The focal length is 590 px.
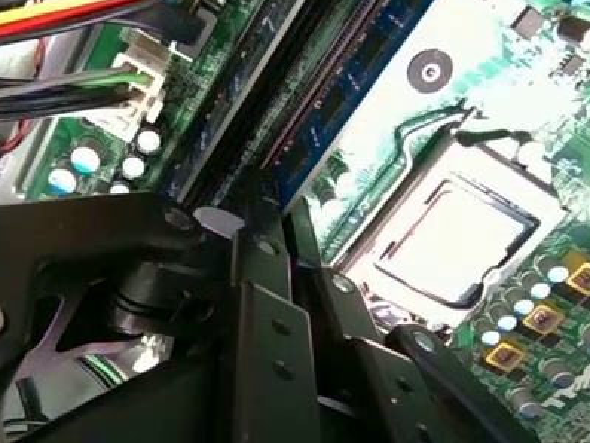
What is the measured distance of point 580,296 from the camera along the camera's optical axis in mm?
204

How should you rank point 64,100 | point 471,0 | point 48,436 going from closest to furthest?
point 48,436, point 64,100, point 471,0

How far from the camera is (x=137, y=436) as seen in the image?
0.068 metres

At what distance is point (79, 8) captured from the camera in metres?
0.101

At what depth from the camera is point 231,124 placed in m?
0.159

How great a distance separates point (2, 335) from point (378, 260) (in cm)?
13.3

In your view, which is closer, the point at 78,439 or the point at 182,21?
the point at 78,439

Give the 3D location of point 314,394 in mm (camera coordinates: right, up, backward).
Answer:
(3, -24, -82)

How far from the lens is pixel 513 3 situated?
15.7 cm

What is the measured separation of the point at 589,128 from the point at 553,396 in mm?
105

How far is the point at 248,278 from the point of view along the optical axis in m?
0.111

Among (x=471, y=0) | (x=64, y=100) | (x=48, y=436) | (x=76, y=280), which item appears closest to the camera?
(x=48, y=436)

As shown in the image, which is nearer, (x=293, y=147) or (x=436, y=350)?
(x=436, y=350)

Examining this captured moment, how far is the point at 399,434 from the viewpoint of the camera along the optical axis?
0.082 meters

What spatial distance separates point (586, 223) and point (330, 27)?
0.102 meters

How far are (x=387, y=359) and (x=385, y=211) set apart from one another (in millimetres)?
83

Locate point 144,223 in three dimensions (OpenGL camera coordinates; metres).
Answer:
(-0.027, 0.000, -0.104)

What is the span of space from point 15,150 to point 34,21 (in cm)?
8.4

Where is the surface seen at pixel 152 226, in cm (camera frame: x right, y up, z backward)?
(-2.6, -0.1, -10.5)

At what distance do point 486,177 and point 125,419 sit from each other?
0.443 feet

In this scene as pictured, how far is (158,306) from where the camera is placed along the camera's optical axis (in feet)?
0.344

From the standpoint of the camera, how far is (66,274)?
0.088m

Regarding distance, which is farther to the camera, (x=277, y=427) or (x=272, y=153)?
(x=272, y=153)
